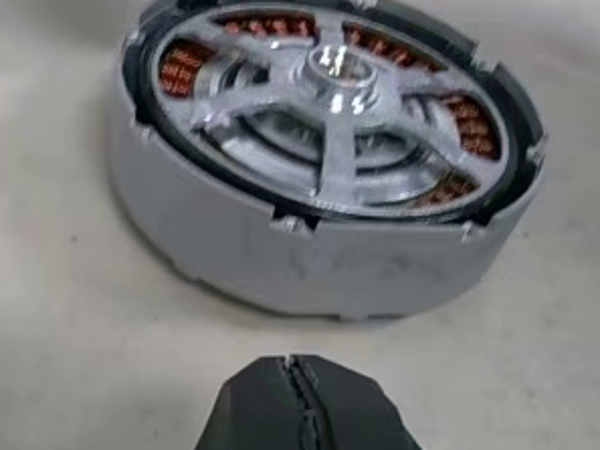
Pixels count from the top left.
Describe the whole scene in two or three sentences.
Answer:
A round, grey motor-like part with a spoked metal top and copper-coloured windings sits on a pale, slightly marked surface. The dark tip of a gripper points toward it from the bottom edge of the picture. Nothing else stands out around them.
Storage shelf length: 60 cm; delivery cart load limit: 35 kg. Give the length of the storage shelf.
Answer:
The storage shelf is 60 cm long.
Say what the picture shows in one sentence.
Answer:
A round grey motor part with copper-coloured windings rests on a light surface in front of a dark gripper.
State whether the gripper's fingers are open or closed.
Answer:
Closed, or nearly so.
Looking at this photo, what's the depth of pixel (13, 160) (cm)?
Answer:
17.9
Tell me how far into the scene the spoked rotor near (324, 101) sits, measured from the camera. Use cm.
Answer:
17.6
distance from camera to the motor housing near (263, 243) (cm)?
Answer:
14.6
